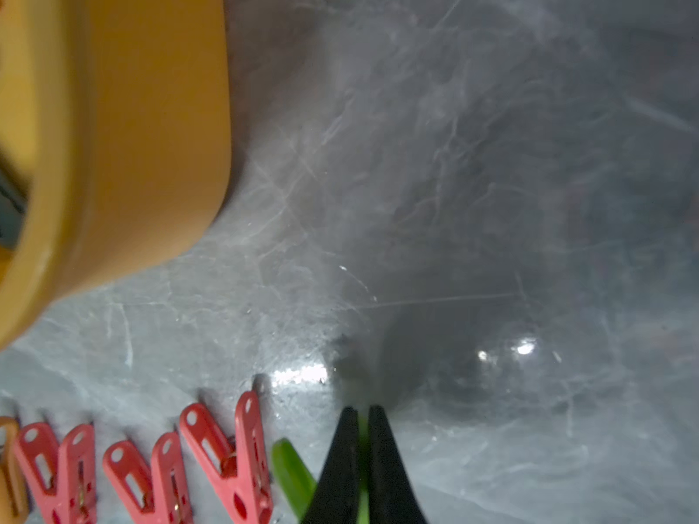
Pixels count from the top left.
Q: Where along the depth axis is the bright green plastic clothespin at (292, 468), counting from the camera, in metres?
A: 0.108 metres
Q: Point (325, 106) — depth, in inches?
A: 3.9 inches
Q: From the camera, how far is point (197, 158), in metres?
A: 0.081 metres
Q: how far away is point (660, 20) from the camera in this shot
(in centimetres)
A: 8.0 centimetres
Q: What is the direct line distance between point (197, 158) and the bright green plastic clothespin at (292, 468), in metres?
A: 0.102 metres
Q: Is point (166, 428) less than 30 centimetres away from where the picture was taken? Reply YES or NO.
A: YES
